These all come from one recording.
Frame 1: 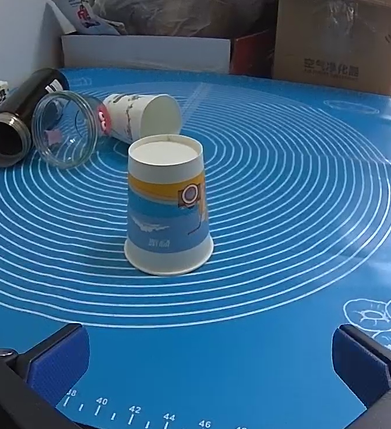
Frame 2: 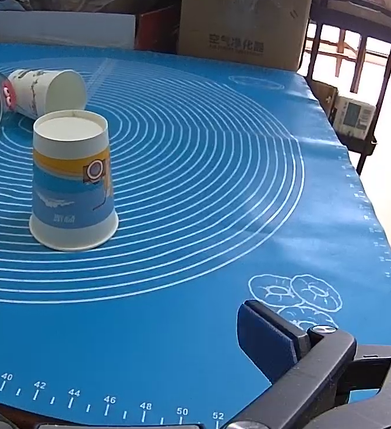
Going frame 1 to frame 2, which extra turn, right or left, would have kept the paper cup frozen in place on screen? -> left
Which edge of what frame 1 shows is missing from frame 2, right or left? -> left
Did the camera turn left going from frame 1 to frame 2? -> no
